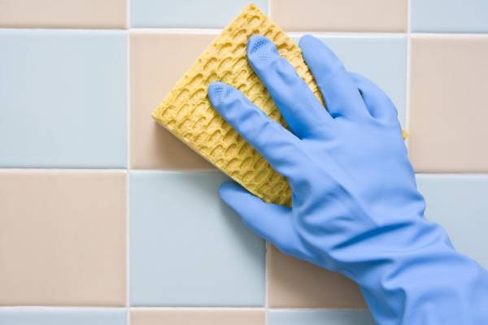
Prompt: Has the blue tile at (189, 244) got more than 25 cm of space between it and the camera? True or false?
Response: true

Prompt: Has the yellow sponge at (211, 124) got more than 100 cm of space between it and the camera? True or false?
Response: false

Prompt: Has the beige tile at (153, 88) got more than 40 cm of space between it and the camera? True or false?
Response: true

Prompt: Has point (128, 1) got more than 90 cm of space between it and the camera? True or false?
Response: false

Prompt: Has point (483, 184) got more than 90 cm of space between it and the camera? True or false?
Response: false

